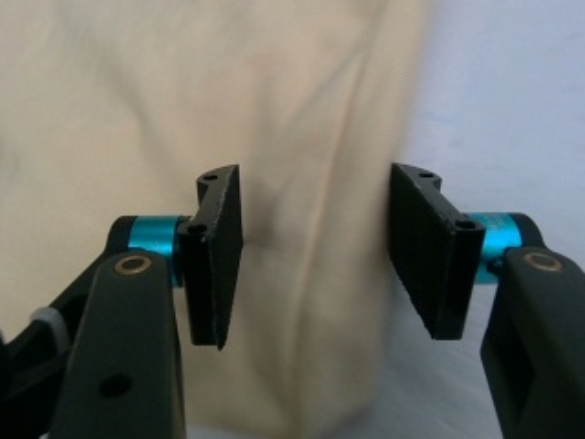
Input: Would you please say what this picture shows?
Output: The picture shows an open black gripper over beige fabric lying on a pale surface.
Input: Under 5.5 cm from the camera, the white sheet seen at (556, 101)?
Output: Nope
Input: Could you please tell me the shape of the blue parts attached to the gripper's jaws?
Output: They look roughly cylindrical.
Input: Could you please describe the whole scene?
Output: Two black gripper jaws with bright blue fittings reach in from the left and right sides of the view. Between and behind them is a slightly wrinkled, beige piece of fabric. It lies on a pale, bluish-white surface that shows on the right.
